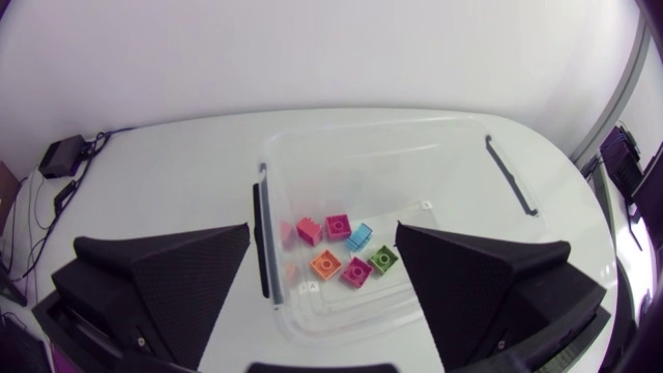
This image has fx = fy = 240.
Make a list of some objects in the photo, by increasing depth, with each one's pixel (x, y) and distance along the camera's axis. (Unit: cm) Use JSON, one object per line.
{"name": "pink toy block", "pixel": [357, 270], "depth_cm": 29.9}
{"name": "red toy block", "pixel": [325, 264], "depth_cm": 30.2}
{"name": "green toy block", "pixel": [382, 260], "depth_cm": 30.9}
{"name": "pink toy block", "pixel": [310, 231], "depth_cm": 31.3}
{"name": "blue toy block", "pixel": [359, 238], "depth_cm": 31.4}
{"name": "clear plastic bin", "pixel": [449, 174], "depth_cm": 32.0}
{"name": "pink toy block", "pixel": [339, 228], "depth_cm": 33.6}

